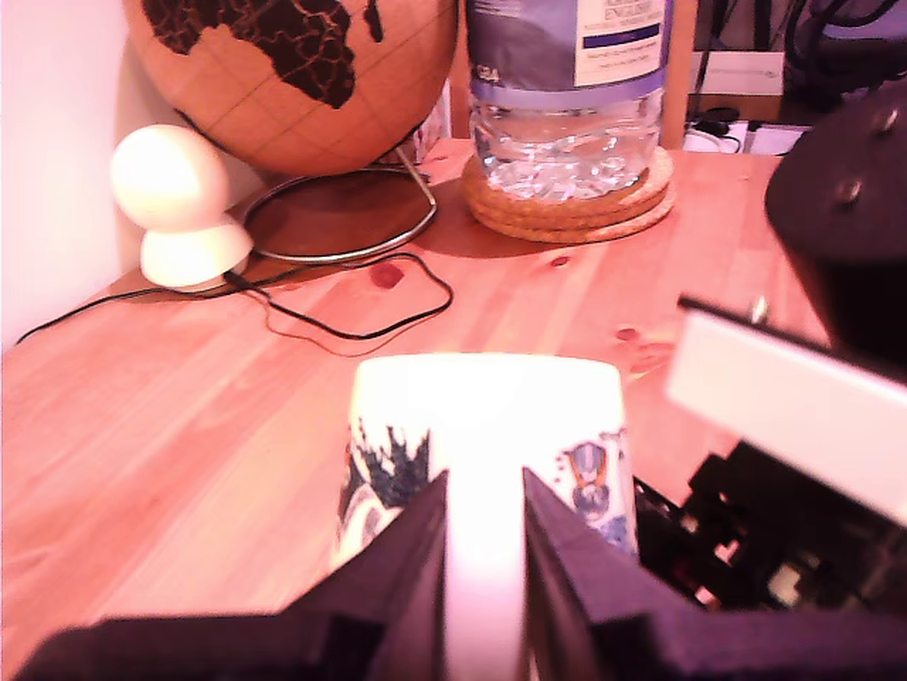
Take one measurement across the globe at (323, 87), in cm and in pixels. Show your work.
True span ≈ 20.7 cm
Edge pixels: (156, 87), (441, 87)
Span in pixels = 441 − 156 = 285 px
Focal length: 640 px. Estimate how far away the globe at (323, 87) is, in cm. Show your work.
Depth = focal length × true span ÷ span in pixels = 640 × 20.7 ÷ 285 = 46.5 cm
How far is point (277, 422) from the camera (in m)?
0.382
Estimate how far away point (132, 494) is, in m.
0.344
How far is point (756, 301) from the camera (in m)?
0.430
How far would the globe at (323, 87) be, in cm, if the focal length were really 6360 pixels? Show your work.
Depth = focal length × true span ÷ span in pixels = 6360 × 20.7 ÷ 285 = 461.9 cm
